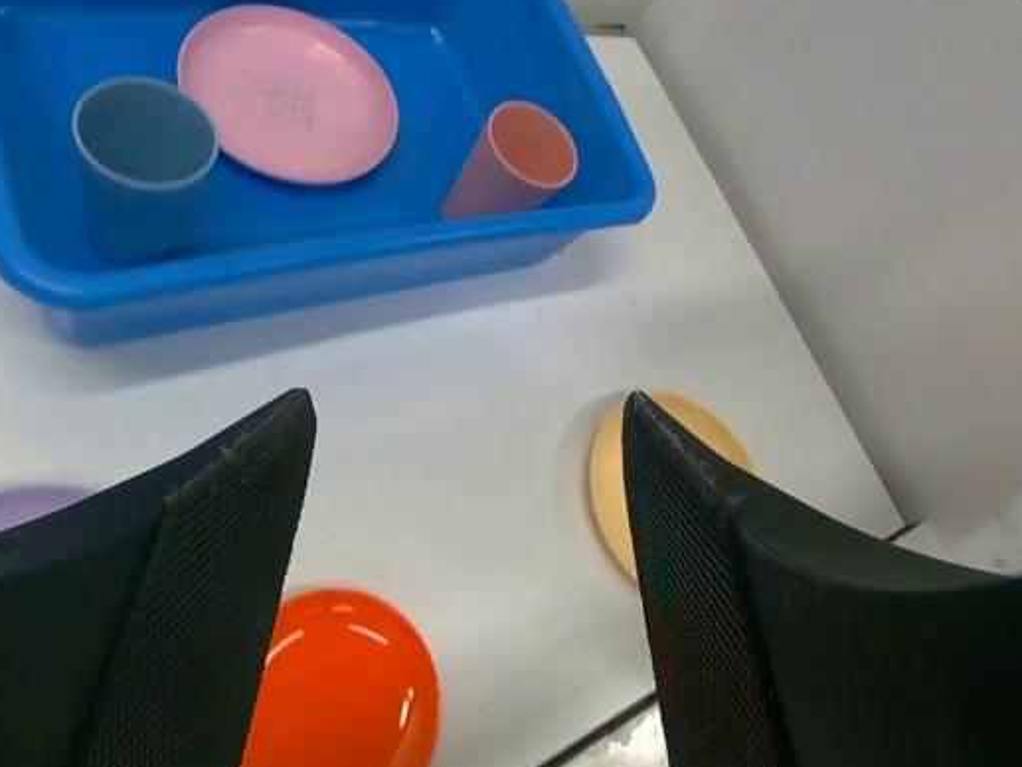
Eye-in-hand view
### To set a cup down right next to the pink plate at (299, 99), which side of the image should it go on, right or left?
Left

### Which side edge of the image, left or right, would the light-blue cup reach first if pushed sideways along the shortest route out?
Left

